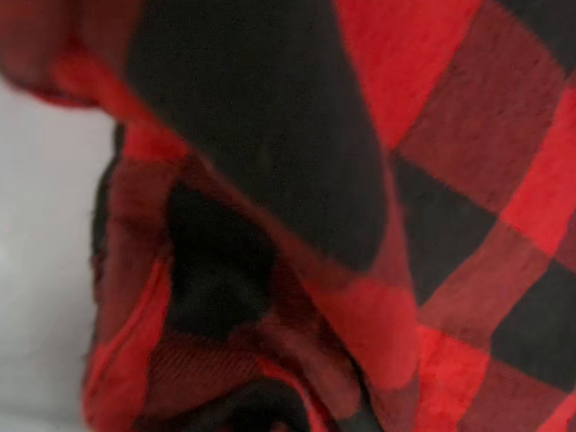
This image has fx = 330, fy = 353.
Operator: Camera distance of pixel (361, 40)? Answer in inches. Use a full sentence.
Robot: Pixel (361, 40) has a depth from the camera of 3.1 in.
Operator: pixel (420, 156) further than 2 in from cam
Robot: yes
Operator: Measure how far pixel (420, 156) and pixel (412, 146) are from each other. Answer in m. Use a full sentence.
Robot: A straight line from pixel (420, 156) to pixel (412, 146) would be 0.004 m long.
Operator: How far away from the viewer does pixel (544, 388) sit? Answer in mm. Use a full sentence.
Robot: Looking through the camera, pixel (544, 388) is about 152 mm away.
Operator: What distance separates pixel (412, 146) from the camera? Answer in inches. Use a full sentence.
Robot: In this image, the depth of pixel (412, 146) is roughly 3.6 in.
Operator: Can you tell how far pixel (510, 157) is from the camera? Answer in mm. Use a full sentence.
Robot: Pixel (510, 157) has a depth from the camera of 108 mm.
